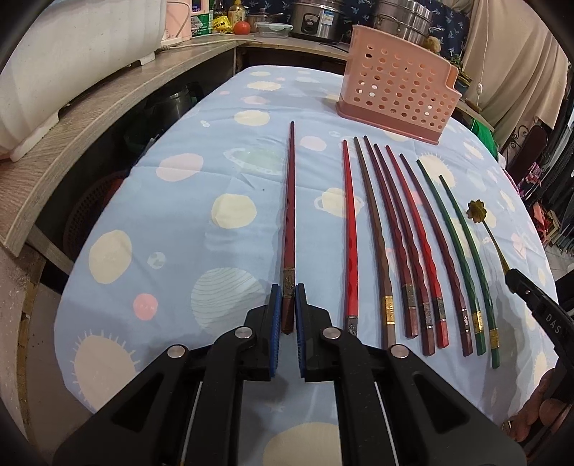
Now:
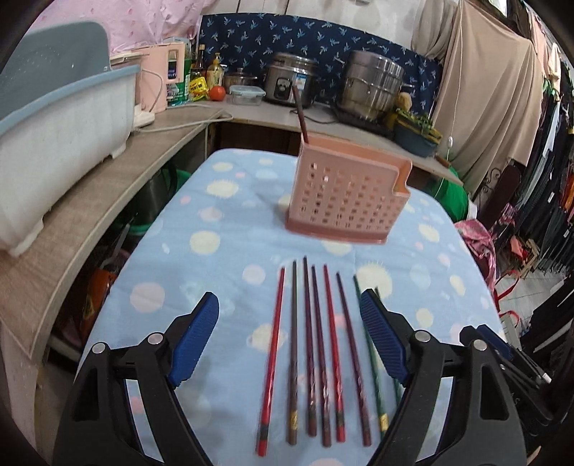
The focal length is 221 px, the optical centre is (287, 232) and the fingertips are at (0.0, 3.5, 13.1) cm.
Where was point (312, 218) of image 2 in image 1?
[368, 102]
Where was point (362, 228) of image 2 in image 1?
[417, 121]
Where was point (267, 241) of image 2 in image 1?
[321, 120]
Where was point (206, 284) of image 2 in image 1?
[257, 149]
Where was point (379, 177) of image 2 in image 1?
[433, 67]
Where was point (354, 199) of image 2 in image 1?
[410, 86]
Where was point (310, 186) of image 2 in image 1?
[367, 67]
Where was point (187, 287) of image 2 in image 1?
[232, 153]
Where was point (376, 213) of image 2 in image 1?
[430, 107]
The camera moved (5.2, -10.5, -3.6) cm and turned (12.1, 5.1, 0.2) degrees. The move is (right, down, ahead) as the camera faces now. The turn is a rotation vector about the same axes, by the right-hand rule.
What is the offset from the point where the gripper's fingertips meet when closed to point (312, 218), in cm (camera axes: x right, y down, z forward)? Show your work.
Match in image 1: (368, 102)
Lens distortion: too large to triangulate
Estimated depth ≈ 34.4 cm
Right of the camera = (x - centre x) * depth / focal length = (312 - 287) * 34.4 / 221 = 3.9 cm
Down from the camera = (y - centre y) * depth / focal length = (218 - 232) * 34.4 / 221 = -2.2 cm
From the fingertips = (right, down, depth) - fingertips = (3.9, -2.2, 34.4) - (0.0, 3.5, 13.1) = (3.9, -5.7, 21.3) cm
Between the fingers? no
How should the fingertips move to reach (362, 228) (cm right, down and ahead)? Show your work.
Match in image 1: (417, 121)
Lens distortion: too large to triangulate
Estimated depth ≈ 34.9 cm
Right of the camera ≈ 12.4 cm
Down from the camera ≈ -0.7 cm
From the fingertips = (right, down, depth) - fingertips = (12.4, -0.7, 34.9) - (0.0, 3.5, 13.1) = (12.4, -4.2, 21.8) cm
Between the fingers? no
